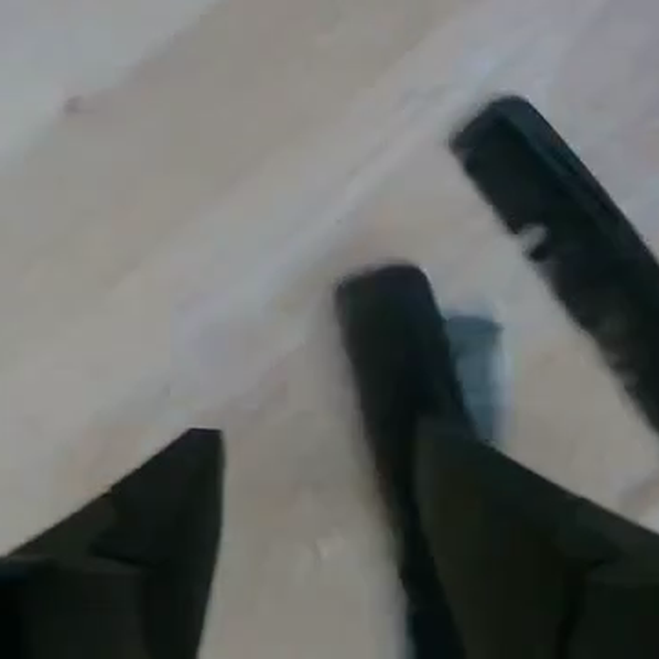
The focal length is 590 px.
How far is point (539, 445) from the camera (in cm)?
17.2
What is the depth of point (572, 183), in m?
0.176
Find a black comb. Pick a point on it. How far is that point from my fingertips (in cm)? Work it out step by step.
Where the fingertips would meet: pixel (318, 439), depth ~ 11.0 cm
Black comb: pixel (553, 204), depth ~ 17.5 cm
Forward = object depth - fingertip depth = 17.5 - 11.0 = 6.5 cm
Right of the fingertips ~ 7.6 cm
Down from the fingertips ~ -5.8 cm
Distance = sqrt(forward**2 + right**2 + down**2) = sqrt(6.5**2 + 7.6**2 + (-5.8)**2) = 11.6 cm
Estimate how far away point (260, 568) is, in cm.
16.7
